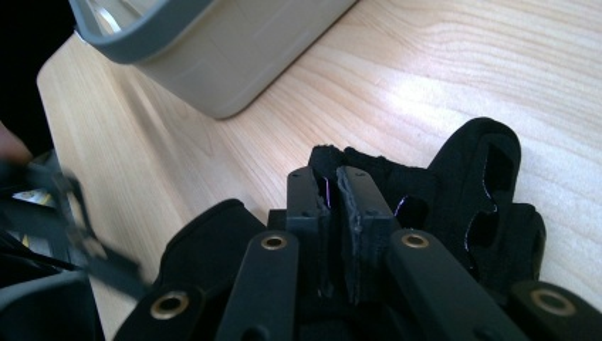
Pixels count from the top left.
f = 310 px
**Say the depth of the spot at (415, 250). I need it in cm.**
6.6 centimeters.

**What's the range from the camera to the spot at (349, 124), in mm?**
180 millimeters.

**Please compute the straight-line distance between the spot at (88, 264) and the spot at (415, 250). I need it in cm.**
12.6 centimeters.

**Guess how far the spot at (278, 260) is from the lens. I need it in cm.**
6.3 centimeters.

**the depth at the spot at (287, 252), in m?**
0.066 meters.

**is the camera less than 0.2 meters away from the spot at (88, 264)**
Yes.

